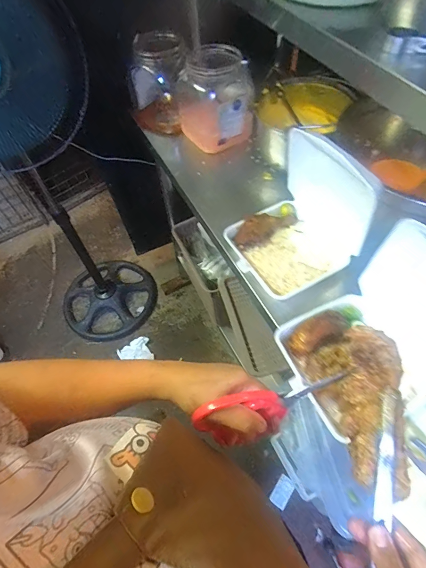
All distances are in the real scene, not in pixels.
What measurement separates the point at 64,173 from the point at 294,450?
5.141 feet

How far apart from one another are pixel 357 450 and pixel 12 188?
1.713m

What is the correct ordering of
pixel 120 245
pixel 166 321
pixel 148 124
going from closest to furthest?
pixel 148 124, pixel 166 321, pixel 120 245

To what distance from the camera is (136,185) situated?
4.605ft

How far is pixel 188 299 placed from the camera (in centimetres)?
148.7

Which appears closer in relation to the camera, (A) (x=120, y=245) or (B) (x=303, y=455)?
(B) (x=303, y=455)

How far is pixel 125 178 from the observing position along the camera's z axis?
1.393 metres

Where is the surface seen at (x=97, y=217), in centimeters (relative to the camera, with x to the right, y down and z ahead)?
(-62.0, -35.9, 182.9)

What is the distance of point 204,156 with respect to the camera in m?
0.796

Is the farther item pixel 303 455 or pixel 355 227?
pixel 303 455

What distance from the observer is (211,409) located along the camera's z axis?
13.62 inches

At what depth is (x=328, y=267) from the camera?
58.4cm

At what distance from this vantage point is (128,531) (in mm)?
195

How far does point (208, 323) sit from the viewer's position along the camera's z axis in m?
1.420

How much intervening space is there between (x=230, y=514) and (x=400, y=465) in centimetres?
17.6

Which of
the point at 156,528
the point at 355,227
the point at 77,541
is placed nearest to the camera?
the point at 77,541

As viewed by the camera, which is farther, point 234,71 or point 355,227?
point 234,71

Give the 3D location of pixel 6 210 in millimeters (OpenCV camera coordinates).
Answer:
(-987, -352, 1623)

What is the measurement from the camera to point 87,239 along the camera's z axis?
1.820 meters

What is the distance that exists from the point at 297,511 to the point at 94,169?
167.8 cm

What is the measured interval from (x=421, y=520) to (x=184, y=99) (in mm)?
854

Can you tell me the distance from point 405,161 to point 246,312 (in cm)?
49.4

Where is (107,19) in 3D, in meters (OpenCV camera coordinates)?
(-0.353, -0.883, 1.134)
